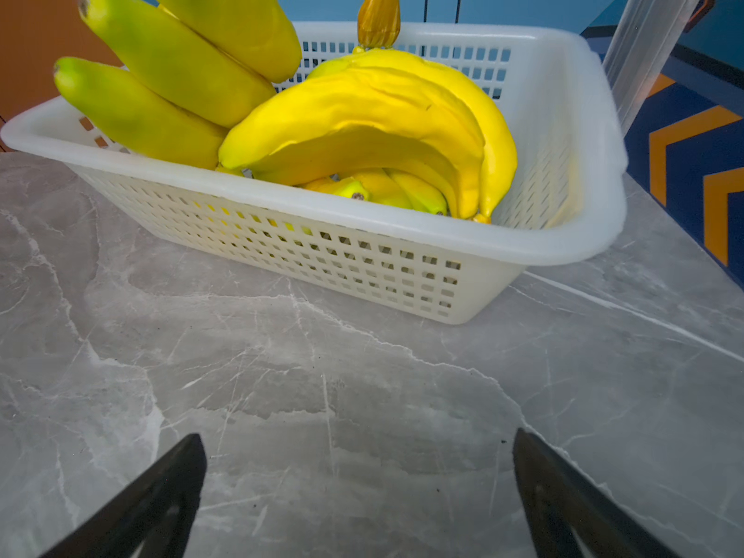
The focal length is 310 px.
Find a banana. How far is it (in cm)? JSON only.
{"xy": [132, 115], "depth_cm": 14.7}
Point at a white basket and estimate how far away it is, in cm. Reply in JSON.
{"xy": [433, 266], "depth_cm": 14.8}
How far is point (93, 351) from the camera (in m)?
0.216
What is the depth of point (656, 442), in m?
0.159
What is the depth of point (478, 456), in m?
0.160
